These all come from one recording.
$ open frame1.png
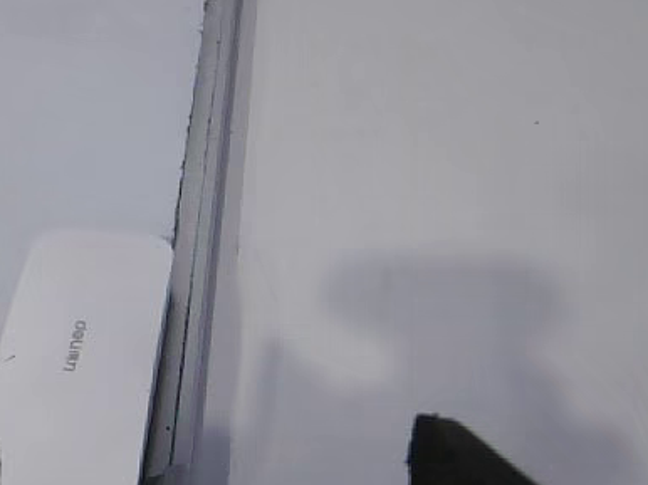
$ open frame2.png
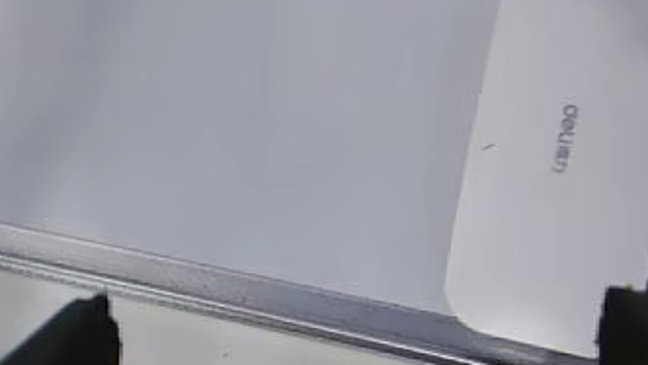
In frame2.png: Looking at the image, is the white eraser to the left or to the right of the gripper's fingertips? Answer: Right.
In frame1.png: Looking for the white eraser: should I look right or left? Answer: Left.
